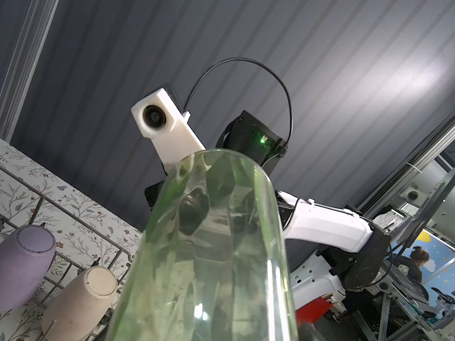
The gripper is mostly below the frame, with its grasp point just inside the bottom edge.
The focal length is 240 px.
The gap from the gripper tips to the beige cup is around 307mm.
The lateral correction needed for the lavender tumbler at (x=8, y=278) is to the left.
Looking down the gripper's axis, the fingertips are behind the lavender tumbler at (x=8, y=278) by 178mm.
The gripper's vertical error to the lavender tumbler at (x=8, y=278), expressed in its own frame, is 142mm down.
